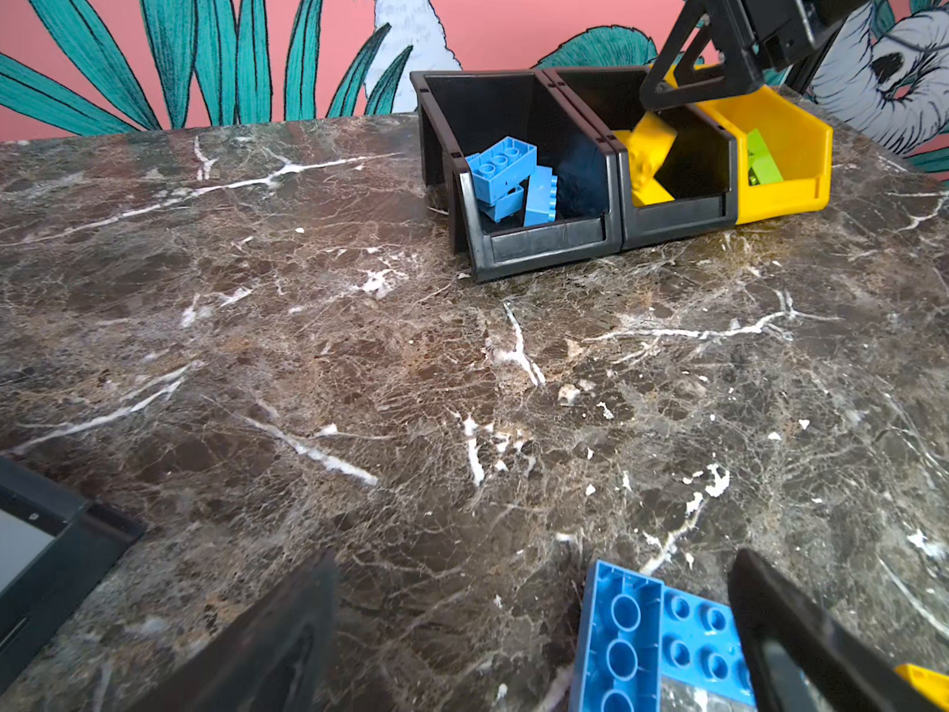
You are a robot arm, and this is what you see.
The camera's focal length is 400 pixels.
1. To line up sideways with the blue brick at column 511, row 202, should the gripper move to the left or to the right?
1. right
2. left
2
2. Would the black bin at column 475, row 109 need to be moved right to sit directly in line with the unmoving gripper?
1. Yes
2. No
1
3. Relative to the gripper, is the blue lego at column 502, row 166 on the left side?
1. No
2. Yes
2
